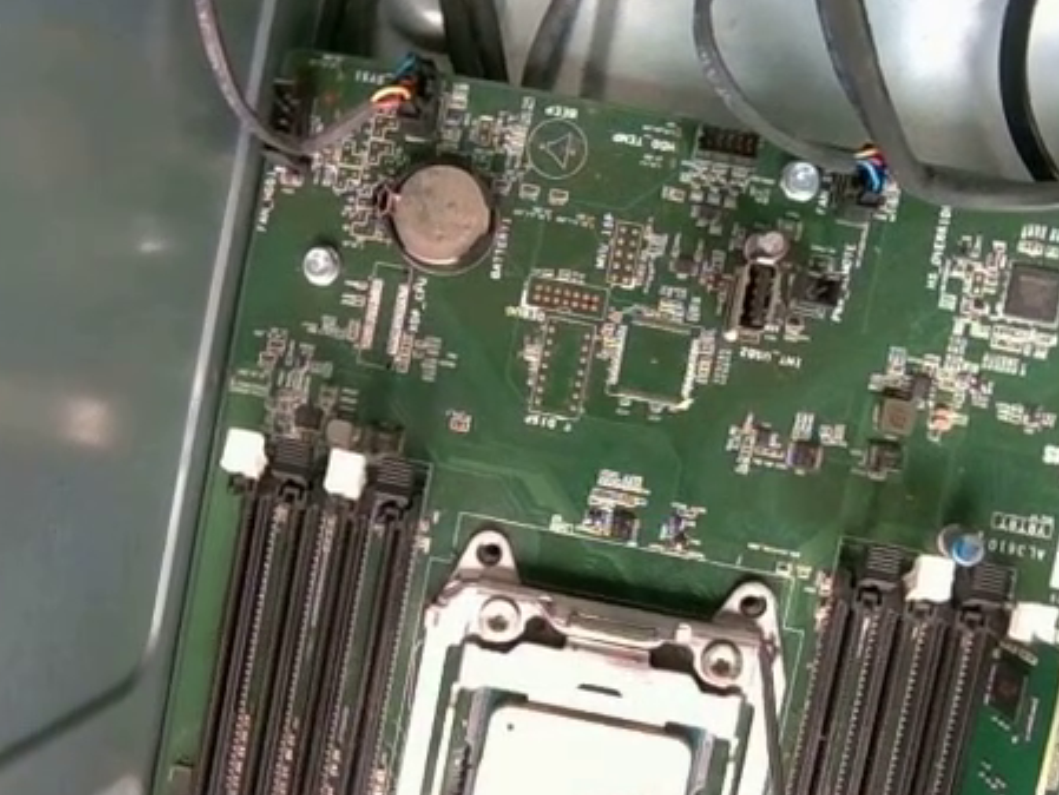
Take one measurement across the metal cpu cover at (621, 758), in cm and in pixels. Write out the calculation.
Physical span ≈ 7.5 cm
Opposite edges: (411, 723), (764, 783)
Span in the image = sqrt((764 - 411)^2 + (783 - 723)^2) = 358 px
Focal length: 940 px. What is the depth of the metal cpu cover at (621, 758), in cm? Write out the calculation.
Depth = focal length * physical span / span in the image = 940 * 7.5 / 358 = 19.7 cm
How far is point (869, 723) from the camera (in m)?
0.19
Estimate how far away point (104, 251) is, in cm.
14.9
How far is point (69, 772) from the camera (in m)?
0.17
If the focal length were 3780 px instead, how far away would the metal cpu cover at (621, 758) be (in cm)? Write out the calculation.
Depth = focal length * physical span / span in the image = 3780 * 7.5 / 358 = 79.2 cm
